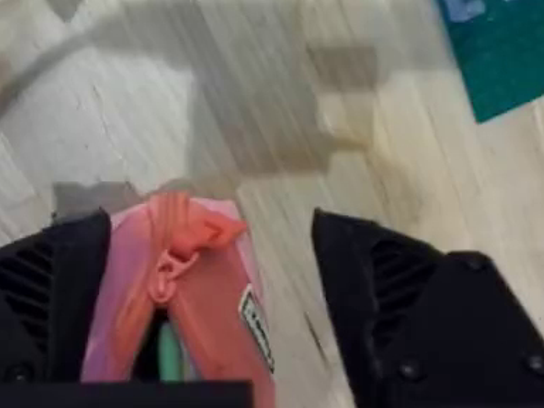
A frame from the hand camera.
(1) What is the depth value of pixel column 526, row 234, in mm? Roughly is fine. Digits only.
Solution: 277
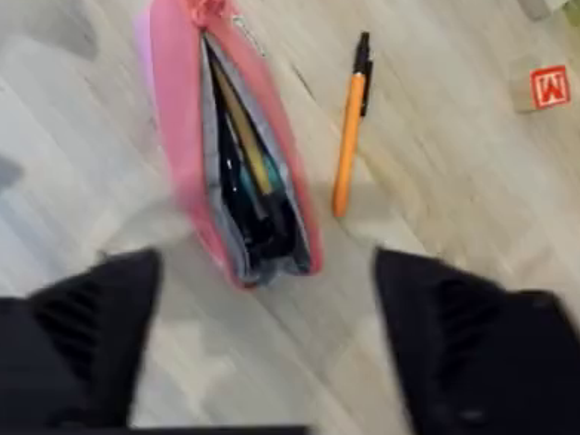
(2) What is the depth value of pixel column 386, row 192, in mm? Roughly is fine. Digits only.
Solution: 450
